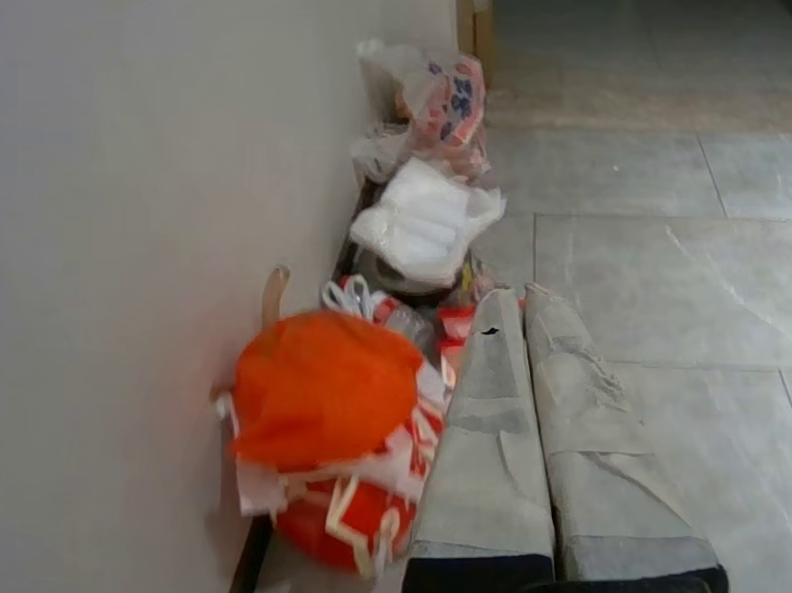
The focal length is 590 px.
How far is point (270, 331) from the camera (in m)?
0.649
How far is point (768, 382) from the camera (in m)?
0.940
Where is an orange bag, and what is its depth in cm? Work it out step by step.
Position in the image: (325, 371)
Edges: (235, 382), (414, 405)
Size in pixels = sqrt((414 - 235)^2 + (405 - 382)^2) = 180 px
Physical size ≈ 19.0 cm
Distance from the camera = focal length * physical size / size in pixels = 590 * 19.0 / 180 = 62.3 cm
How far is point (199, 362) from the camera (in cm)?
62.4
